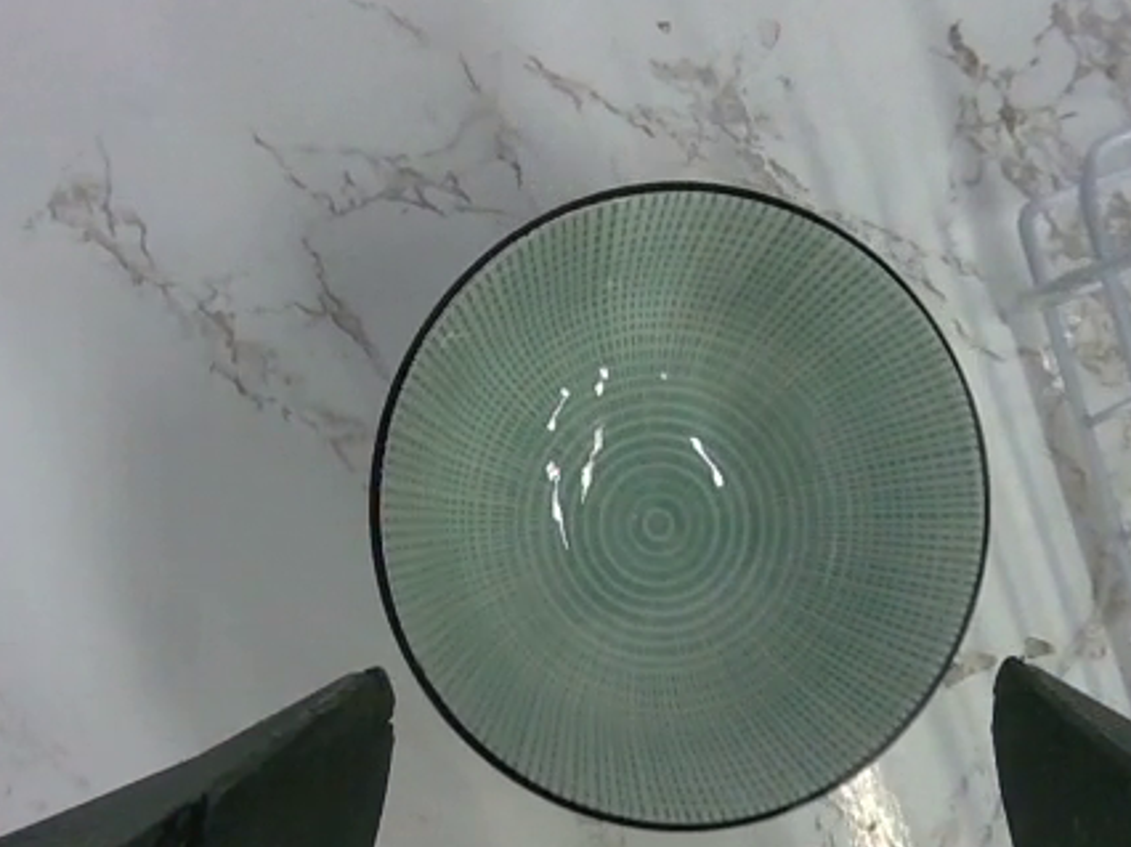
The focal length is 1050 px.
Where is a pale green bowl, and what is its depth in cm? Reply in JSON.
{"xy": [680, 508], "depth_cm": 22.8}
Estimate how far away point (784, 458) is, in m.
0.224
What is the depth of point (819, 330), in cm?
20.5
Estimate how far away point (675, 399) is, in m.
0.223
